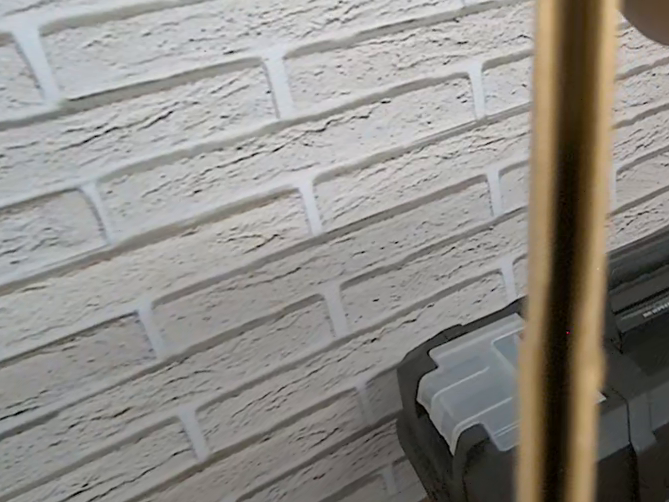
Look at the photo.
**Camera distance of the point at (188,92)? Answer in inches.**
20.7 in or so.

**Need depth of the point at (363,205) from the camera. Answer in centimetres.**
About 59.3 cm from the camera.

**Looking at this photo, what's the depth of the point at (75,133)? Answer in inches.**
That's 20.2 in.

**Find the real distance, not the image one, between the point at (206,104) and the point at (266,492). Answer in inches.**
Straight line: 12.6 in.

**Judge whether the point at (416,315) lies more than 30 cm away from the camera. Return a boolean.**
true

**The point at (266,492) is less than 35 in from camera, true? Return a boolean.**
true

